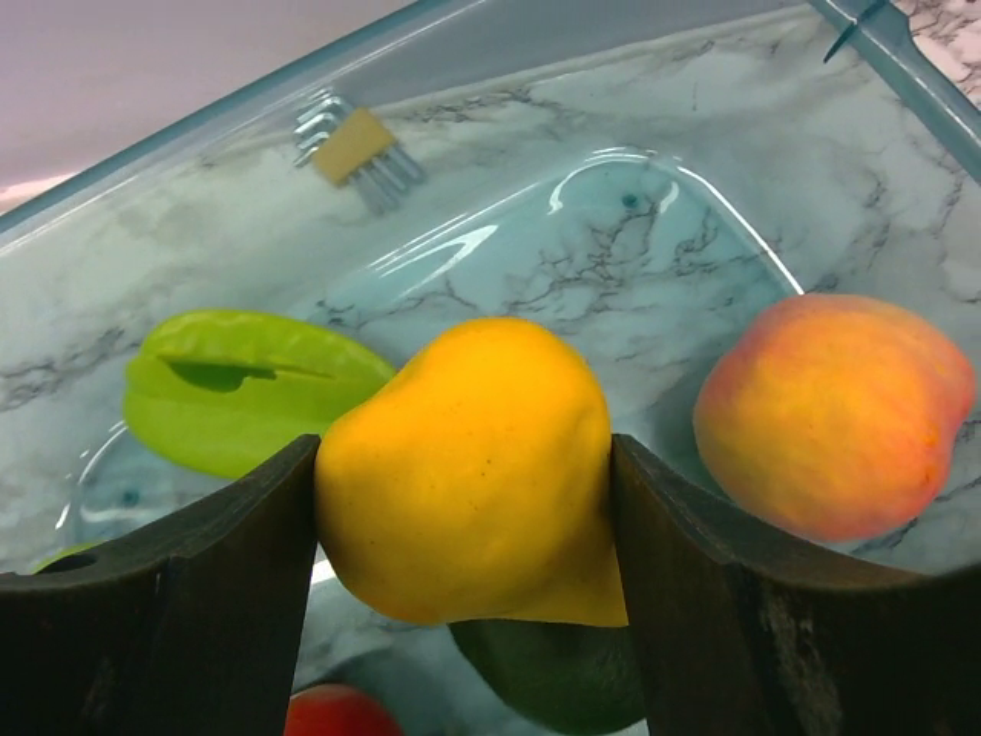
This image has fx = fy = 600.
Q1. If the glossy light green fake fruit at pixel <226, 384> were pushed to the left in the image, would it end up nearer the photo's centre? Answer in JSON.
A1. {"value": "no"}

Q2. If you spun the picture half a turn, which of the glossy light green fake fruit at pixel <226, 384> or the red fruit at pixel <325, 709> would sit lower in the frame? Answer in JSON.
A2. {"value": "the glossy light green fake fruit"}

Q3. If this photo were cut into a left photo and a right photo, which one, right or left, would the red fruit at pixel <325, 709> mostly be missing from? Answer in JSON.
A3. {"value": "right"}

